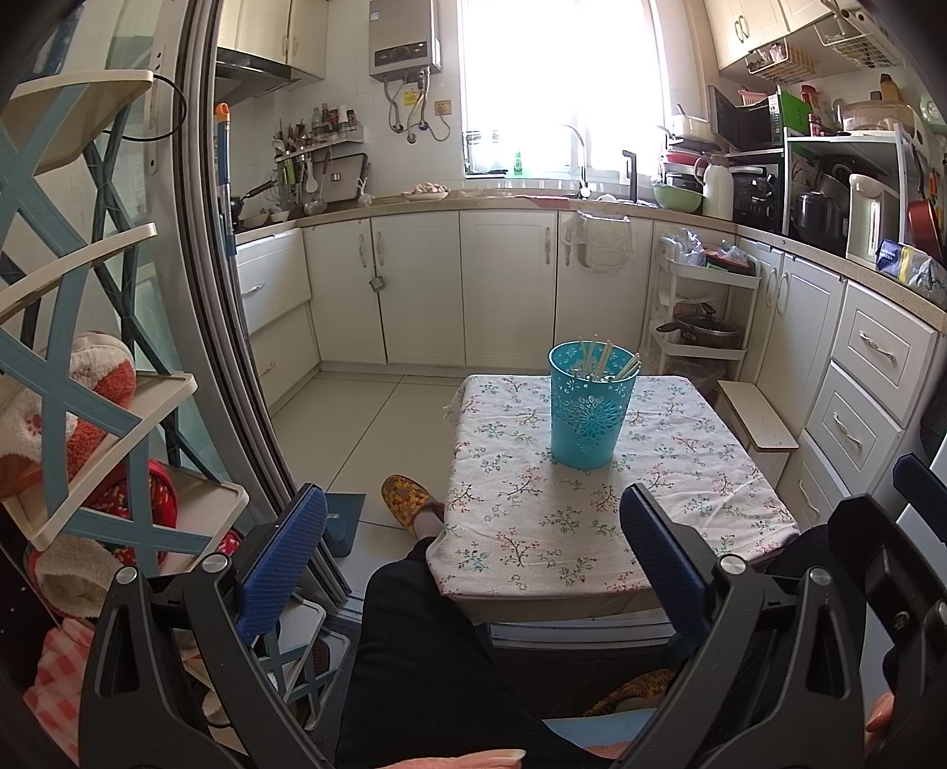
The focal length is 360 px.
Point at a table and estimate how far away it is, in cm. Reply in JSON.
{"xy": [533, 533], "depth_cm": 41.3}
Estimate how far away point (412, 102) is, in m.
1.447
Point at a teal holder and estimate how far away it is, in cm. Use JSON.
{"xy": [592, 409], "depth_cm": 45.1}
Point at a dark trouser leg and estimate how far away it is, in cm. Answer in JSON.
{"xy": [427, 651], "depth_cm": 29.2}
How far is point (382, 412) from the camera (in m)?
1.429
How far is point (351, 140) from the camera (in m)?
1.532
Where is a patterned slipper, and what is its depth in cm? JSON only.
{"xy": [406, 497], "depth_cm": 88.7}
